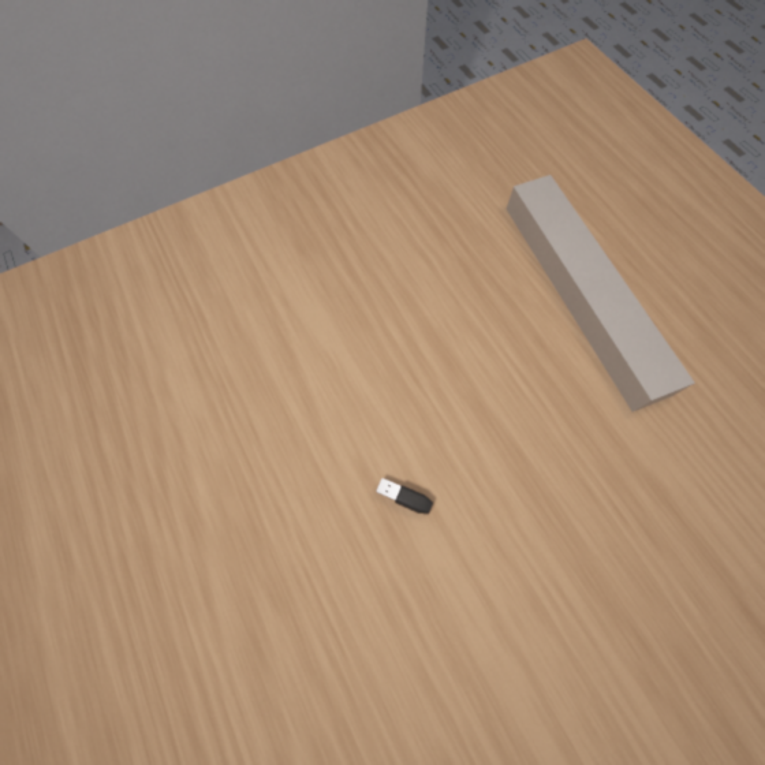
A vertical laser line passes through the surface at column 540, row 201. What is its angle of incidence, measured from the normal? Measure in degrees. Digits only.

0

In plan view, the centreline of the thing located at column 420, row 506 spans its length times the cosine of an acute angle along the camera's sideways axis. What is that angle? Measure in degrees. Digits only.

24

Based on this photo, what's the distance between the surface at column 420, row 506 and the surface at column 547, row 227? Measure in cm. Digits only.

20.8

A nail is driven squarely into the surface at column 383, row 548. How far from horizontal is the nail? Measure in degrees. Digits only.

90

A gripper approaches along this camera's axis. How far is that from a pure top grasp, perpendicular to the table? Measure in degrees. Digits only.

22

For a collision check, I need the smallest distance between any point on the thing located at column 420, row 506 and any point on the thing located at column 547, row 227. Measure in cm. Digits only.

14.1

